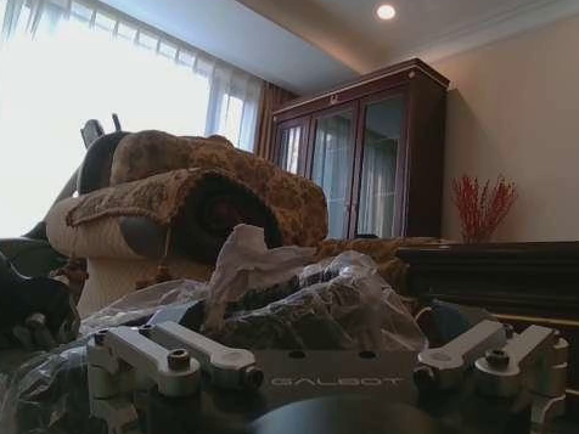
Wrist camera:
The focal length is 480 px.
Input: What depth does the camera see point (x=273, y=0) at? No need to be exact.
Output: 334 cm.
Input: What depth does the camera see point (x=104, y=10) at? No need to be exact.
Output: 348 cm.
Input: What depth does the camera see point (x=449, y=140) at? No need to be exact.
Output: 337 cm.
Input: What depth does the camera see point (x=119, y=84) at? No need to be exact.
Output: 357 cm.
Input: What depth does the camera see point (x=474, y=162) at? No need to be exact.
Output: 318 cm.
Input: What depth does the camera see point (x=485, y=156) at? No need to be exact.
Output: 313 cm.
